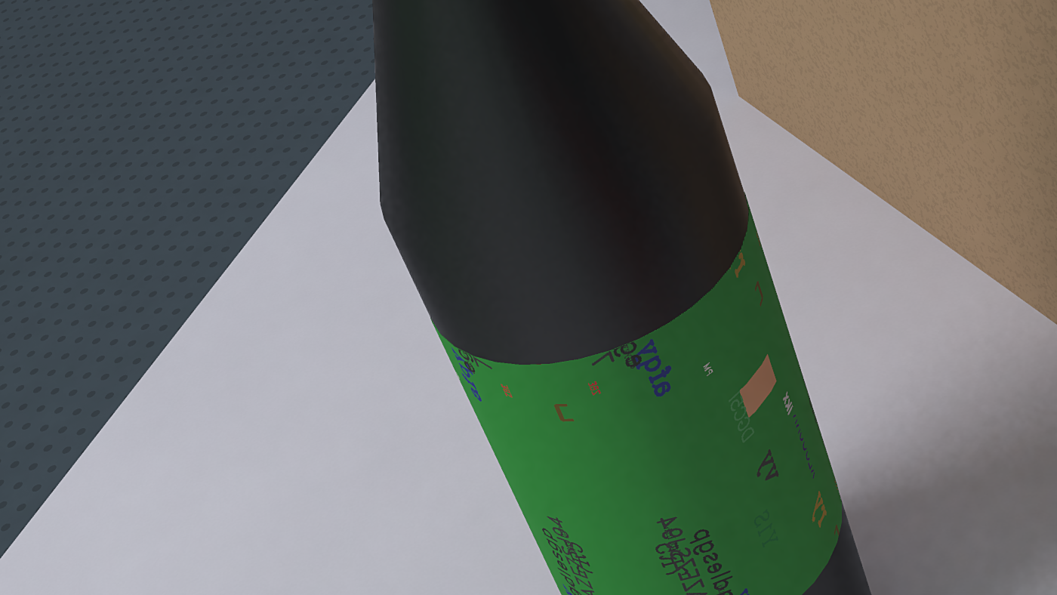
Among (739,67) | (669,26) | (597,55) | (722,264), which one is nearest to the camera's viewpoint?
(597,55)

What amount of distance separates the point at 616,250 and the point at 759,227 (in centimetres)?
22.2

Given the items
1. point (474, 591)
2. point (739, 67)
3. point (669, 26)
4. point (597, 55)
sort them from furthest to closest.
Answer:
1. point (669, 26)
2. point (739, 67)
3. point (474, 591)
4. point (597, 55)

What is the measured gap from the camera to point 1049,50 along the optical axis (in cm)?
36.3

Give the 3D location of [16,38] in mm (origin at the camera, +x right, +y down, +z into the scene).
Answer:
(-811, -409, 2787)

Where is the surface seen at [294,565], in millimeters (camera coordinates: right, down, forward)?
(-60, 68, 451)

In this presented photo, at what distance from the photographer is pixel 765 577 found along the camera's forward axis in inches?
12.91

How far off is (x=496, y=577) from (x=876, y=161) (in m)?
0.155

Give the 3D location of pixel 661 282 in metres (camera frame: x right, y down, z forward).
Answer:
(0.022, -0.002, 0.286)

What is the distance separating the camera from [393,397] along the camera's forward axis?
491 mm

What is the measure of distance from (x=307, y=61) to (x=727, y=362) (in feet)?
7.037

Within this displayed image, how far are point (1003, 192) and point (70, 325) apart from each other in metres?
1.777

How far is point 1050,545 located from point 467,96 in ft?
0.595

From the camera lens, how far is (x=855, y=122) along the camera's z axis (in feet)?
1.562

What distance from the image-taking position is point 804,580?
13.19 inches

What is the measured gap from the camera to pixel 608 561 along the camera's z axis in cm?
32.3

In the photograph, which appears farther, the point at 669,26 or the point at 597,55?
the point at 669,26

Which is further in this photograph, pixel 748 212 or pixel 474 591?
pixel 474 591

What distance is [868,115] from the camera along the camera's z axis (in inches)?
18.33

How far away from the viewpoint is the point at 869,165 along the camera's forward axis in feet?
1.585

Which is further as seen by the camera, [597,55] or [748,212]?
[748,212]

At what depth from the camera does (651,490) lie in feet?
1.015

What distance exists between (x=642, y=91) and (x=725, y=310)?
4.3 centimetres
